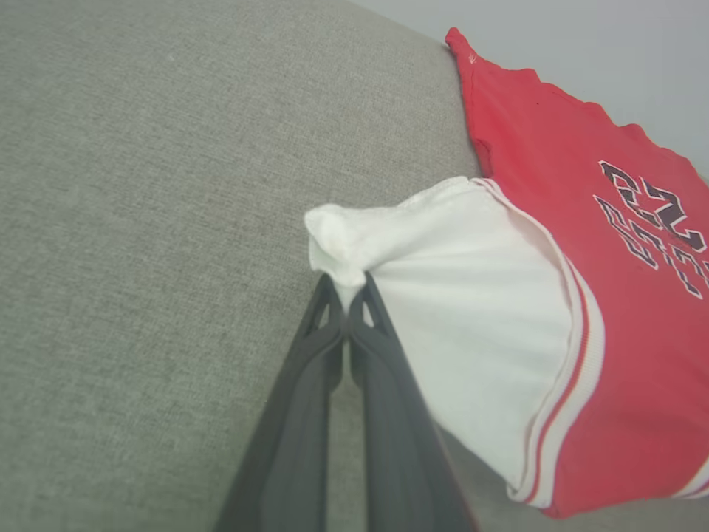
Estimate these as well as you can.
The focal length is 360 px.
From this vantage point, how far off is pixel (x=268, y=160)? I need it in centimetres.

19.5

Pixel (x=557, y=217) or pixel (x=311, y=388), which one's closer?

pixel (x=311, y=388)

distance from pixel (x=557, y=217) to pixel (x=311, y=388)? I need it in centimetres.

22.4

Give the depth of pixel (x=105, y=322) relative to the camera. I need it in centimetres.

13.9

Check if pixel (x=604, y=37) is closer to camera than pixel (x=314, y=124). (yes/no)

no

